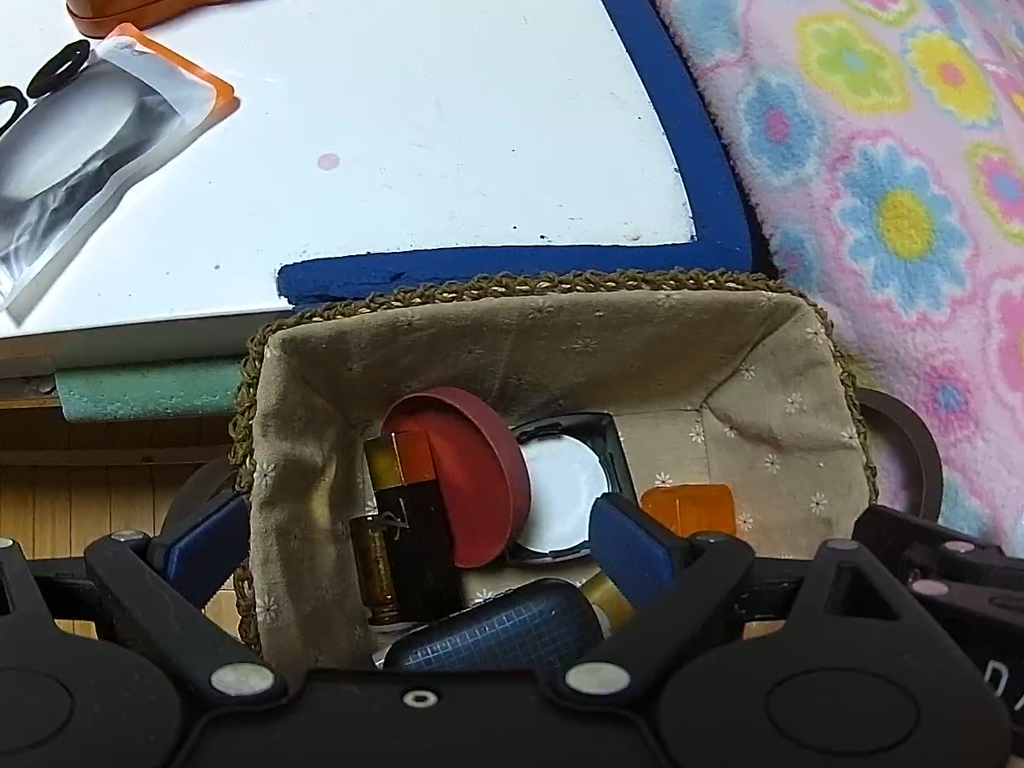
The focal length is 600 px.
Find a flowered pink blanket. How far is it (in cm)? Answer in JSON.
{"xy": [882, 85], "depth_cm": 19.9}
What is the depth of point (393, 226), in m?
0.253
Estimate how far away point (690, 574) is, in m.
0.084
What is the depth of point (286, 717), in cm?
5.4
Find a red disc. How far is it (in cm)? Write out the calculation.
Position in the image: (482, 475)
Opposite edges: (425, 391), (508, 543)
Apparent span = √((508 − 425)² + (543 − 391)²) = 173 px
Real span ≈ 6.6 cm
Depth = focal length × real span / apparent span = 600 × 6.6 / 173 = 22.9 cm
